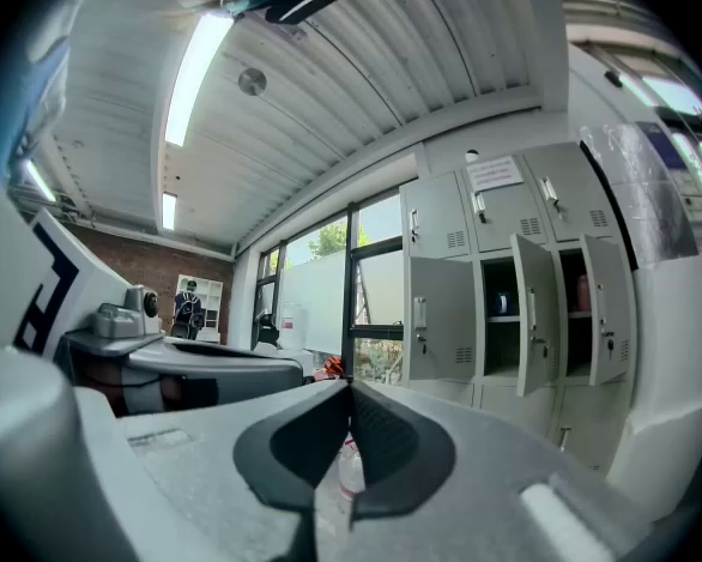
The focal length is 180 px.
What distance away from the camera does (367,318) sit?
6.293 feet

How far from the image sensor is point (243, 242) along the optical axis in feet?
12.837

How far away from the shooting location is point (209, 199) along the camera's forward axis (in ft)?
7.868

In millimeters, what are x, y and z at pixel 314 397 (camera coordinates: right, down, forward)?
(-19, 61, 83)

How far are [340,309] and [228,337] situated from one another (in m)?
3.603

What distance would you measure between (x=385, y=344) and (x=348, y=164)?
6.486 ft

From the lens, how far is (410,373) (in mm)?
526

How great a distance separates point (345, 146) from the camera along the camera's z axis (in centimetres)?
173.1

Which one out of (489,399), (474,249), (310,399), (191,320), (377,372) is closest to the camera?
(310,399)

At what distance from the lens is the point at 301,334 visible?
1610 millimetres

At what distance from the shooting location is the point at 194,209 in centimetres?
256.4

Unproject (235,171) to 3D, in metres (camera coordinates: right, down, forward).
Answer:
(-1.512, -1.448, 1.951)

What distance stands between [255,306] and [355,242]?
287.1 centimetres

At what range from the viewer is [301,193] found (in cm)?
237.3

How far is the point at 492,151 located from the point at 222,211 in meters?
3.838

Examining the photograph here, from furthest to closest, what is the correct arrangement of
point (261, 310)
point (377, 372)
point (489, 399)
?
point (261, 310) > point (377, 372) > point (489, 399)

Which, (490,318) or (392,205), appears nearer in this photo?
(490,318)

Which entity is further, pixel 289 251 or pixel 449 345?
pixel 289 251

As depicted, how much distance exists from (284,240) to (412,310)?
3.224 metres

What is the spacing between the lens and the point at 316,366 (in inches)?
86.84

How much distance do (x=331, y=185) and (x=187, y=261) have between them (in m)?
3.955

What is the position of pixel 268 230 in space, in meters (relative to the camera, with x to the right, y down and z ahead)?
(-1.530, -0.950, 3.164)
